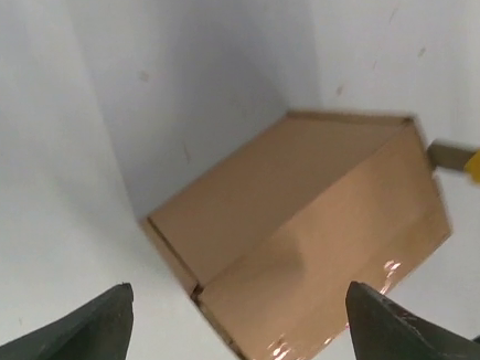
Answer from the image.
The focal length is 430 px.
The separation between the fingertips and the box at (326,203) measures 4.7 cm.
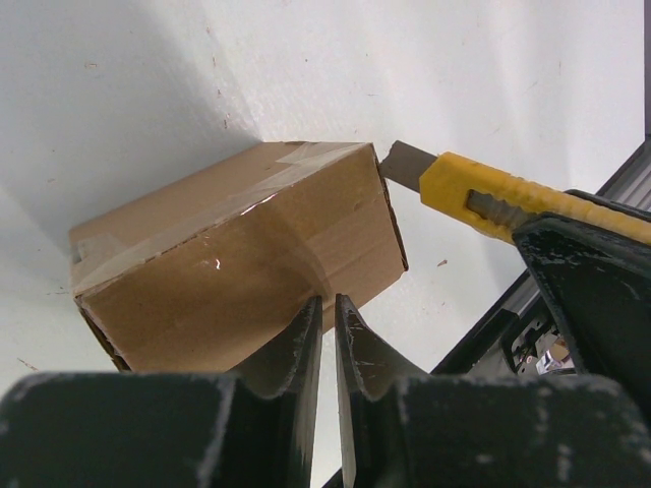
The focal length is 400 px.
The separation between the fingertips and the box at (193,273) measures 4.9 cm.
